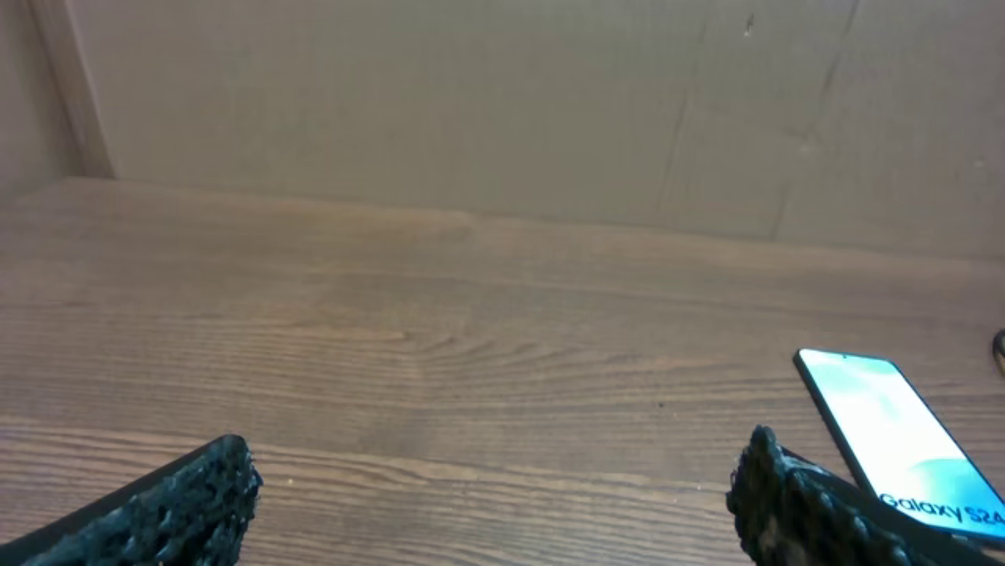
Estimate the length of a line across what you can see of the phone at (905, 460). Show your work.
Actual size ≈ 15.5 cm
Edges: (818, 350), (965, 535)
Size in the image = √((965 − 818)² + (535 − 350)²) = 236 px
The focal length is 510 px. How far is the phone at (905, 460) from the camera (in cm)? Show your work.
Depth = focal length × actual size / size in the image = 510 × 15.5 / 236 = 33.5 cm
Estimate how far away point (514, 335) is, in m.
0.417
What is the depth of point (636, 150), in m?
0.586
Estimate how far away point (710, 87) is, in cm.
54.9
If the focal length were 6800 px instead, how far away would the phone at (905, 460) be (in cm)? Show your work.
Depth = focal length × actual size / size in the image = 6800 × 15.5 / 236 = 446.6 cm
